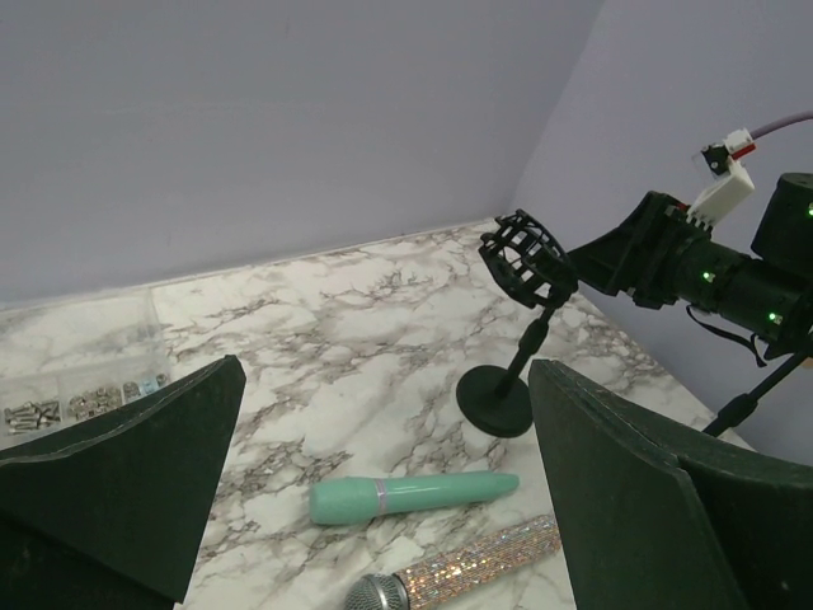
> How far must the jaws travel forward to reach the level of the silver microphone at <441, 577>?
Looks like 2 cm.
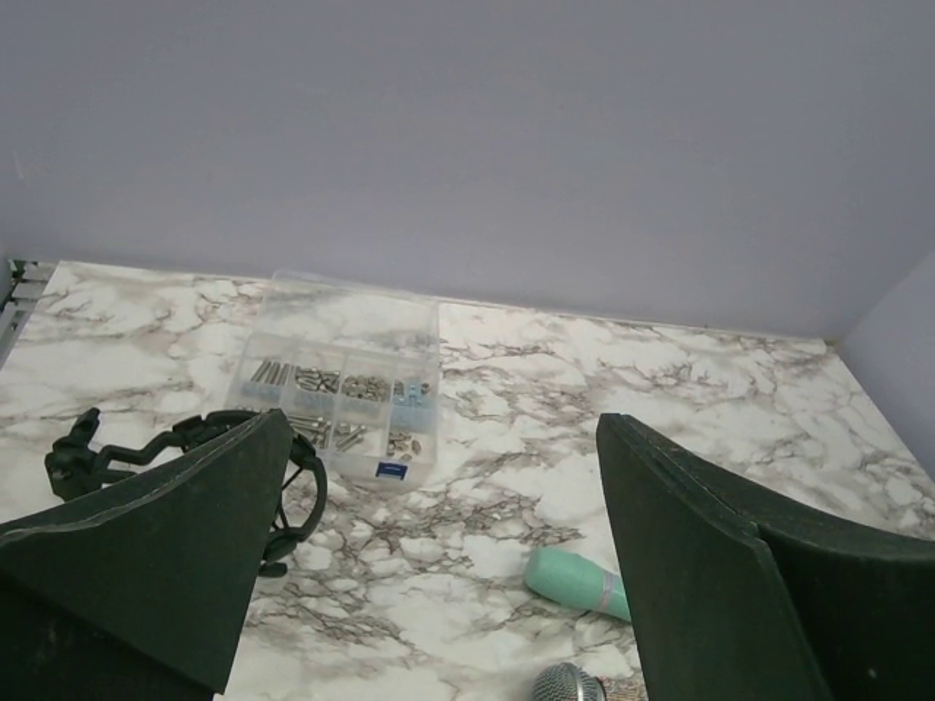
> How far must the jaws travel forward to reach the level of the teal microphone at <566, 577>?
Looks like 9 cm.
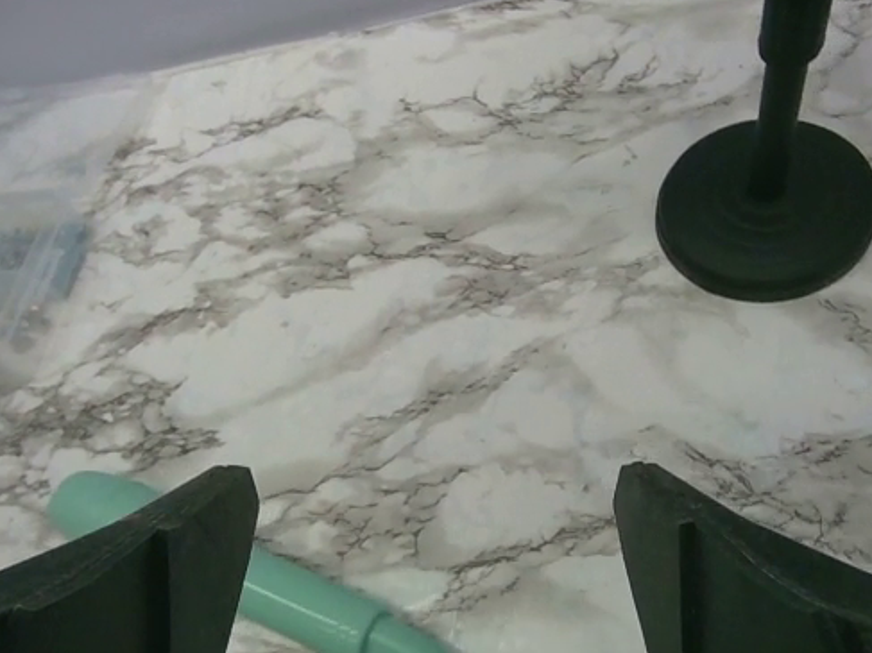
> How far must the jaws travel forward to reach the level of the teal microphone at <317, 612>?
Looks like 5 cm.
